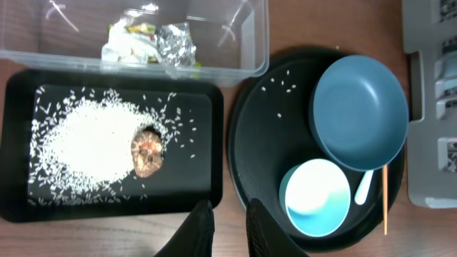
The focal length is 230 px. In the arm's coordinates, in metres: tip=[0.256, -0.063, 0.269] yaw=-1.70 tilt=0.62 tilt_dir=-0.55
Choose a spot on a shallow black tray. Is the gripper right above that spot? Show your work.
Shallow black tray: at (186, 182)
Going straight down, the gripper lands at: (179, 168)
Offset right in the image ≈ 0.012 m
Offset up in the image ≈ -0.022 m
Image right, in the arm's axes = (cos(yaw), sin(yaw)) = (cos(-1.70), sin(-1.70)) = (-0.129, -0.992)
Image up, in the arm's axes = (-sin(yaw), cos(yaw)) = (0.992, -0.129)
Move = offset right · image right + offset up · image up = 0.012 · (-0.129, -0.992) + (-0.022) · (0.992, -0.129) = (-0.023, -0.009) m
New position = tip + move = (0.256, -0.063) + (-0.023, -0.009) = (0.233, -0.072) m
Distance to move = √((-0.023)² + (-0.009)²) = 0.025 m
Lined up (within 0.02 m)? 0.025 ≥ 0.02, so no
